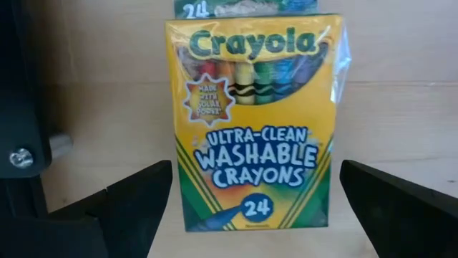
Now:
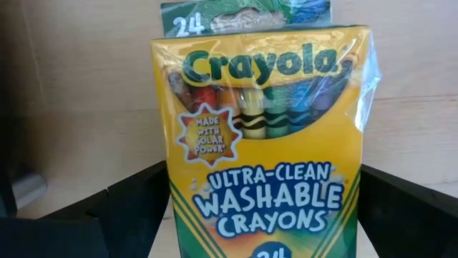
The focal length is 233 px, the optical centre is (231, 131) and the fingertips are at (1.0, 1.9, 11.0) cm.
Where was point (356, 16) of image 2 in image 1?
[340, 7]
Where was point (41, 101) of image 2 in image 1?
[71, 72]
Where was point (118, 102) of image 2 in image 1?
[135, 75]
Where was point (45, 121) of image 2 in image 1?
[74, 89]
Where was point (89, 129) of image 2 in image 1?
[111, 97]
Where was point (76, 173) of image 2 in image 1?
[97, 133]
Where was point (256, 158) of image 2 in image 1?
[246, 120]
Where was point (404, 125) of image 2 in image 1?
[381, 105]
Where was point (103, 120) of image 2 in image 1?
[123, 89]
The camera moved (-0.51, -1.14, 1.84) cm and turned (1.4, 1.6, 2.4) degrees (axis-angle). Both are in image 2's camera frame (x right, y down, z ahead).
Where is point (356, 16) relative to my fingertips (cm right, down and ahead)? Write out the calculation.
Match in image 1: (340, 7)
Lens distortion: small
With the camera's turn undone = (340, 7) rotated by (-1.4, -1.6, -2.4) degrees = (326, 11)
Disparity in x = 326 - 356 = -30 px
Pixels from centre = 326 - 231 = 95 px
Depth = (focal length * move right - pixels from centre * move ahead) / disparity = (233 * (-0.51) - 95 * 1.84) / (-30) = (-118.83 - 174.8) / (-30) = -293.63 / (-30) = 9.8 cm
Right of the camera = (x - centre x) * depth / focal length = (356 - 231) * 9.8 / 233 = 5.3 cm
Down from the camera = (y - centre y) * depth / focal length = (16 - 131) * 9.8 / 233 = -4.8 cm
From the fingertips = (right, down, depth) - fingertips = (5.3, -4.8, 9.8) - (1.0, 1.9, 11.0) = (4.3, -6.7, -1.2) cm
Between the fingers? no
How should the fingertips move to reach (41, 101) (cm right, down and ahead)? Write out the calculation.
Match in image 1: (71, 72)
Lens distortion: small
With the camera's turn undone = (71, 72) rotated by (-1.4, -1.6, -2.4) degrees = (60, 84)
Disparity in x = 60 - 41 = 19 px
Pixels from centre = 60 - 231 = -171 px
Depth = (focal length * move right - pixels from centre * move ahead) / disparity = (233 * (-0.51) - (-171) * 1.84) / 19 = (-118.83 - (-314.64)) / 19 = 195.81 / 19 = 10.3 cm
Right of the camera = (x - centre x) * depth / focal length = (41 - 231) * 10.3 / 233 = -8.4 cm
Down from the camera = (y - centre y) * depth / focal length = (101 - 131) * 10.3 / 233 = -1.3 cm
From the fingertips = (right, down, depth) - fingertips = (-8.4, -1.3, 10.3) - (1.0, 1.9, 11.0) = (-9.4, -3.2, -0.7) cm
Between the fingers? no
